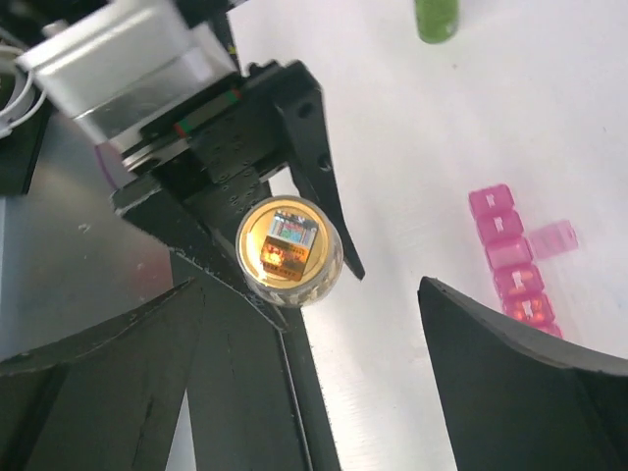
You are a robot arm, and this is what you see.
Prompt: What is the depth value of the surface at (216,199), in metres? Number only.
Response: 0.214

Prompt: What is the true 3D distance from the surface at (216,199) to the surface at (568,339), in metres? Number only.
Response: 0.342

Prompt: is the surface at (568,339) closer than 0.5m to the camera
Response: Yes.

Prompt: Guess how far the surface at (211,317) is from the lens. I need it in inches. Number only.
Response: 18.9

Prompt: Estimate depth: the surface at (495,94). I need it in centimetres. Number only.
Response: 43.9

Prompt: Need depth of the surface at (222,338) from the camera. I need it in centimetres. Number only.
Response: 46.7

